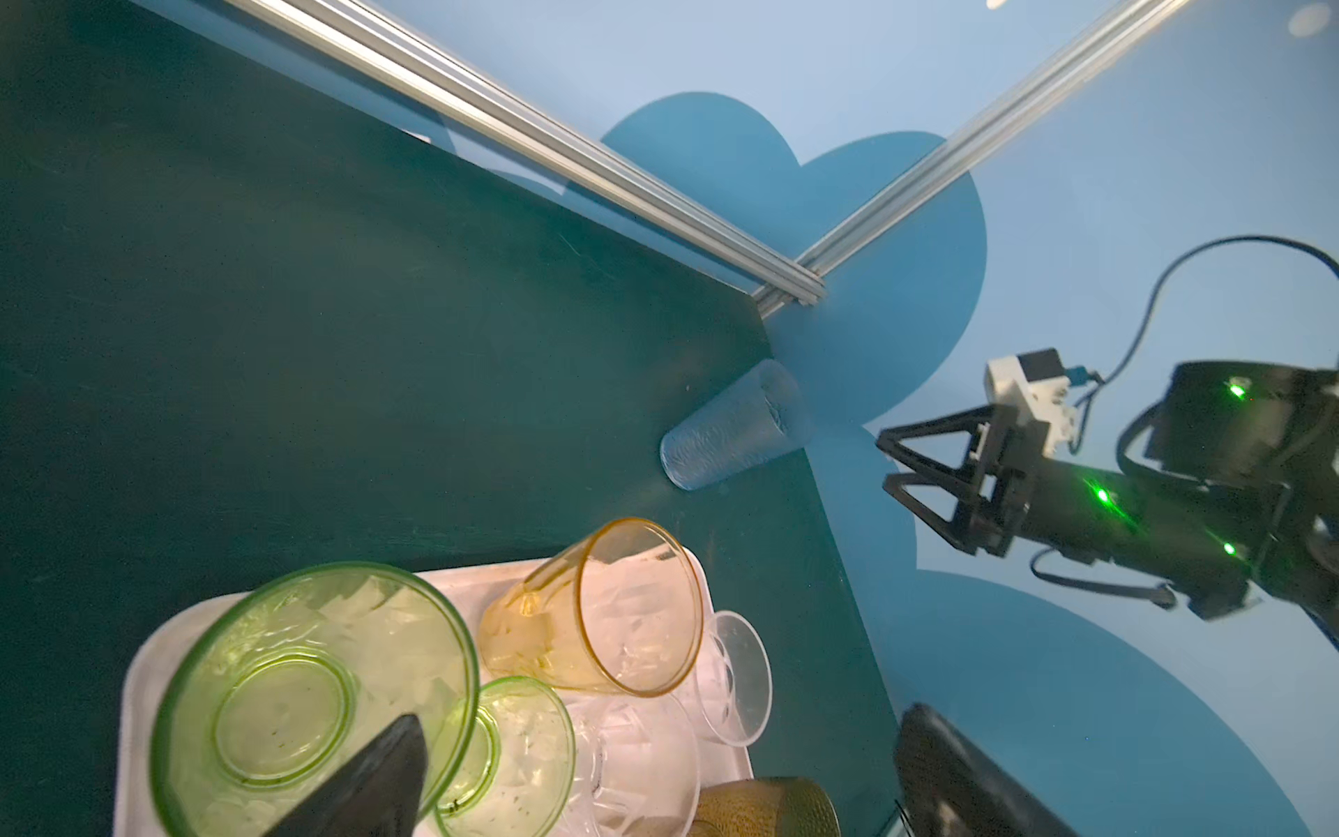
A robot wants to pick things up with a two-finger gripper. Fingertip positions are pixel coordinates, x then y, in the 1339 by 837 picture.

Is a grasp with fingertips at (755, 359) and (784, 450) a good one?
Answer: No

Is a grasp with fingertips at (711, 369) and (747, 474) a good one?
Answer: No

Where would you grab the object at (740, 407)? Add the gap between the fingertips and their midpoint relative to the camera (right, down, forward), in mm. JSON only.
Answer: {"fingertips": [[738, 368], [780, 462]], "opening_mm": 90, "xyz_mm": [90, -24, 434]}

